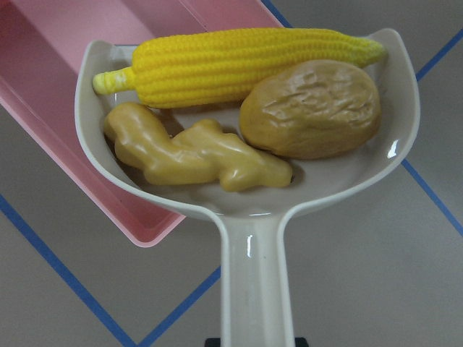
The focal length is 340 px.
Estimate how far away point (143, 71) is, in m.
0.204
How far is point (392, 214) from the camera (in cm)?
43.8
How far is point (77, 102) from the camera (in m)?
0.196
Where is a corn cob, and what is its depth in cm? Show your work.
Location: (214, 66)
Edges: (93, 80), (384, 48)
Span in the image = √((384 - 93)² + (80 - 48)²) = 293 px
Real span ≈ 18.9 cm
Distance = focal length · real span / span in the image = 340 · 18.9 / 293 = 21.9 cm
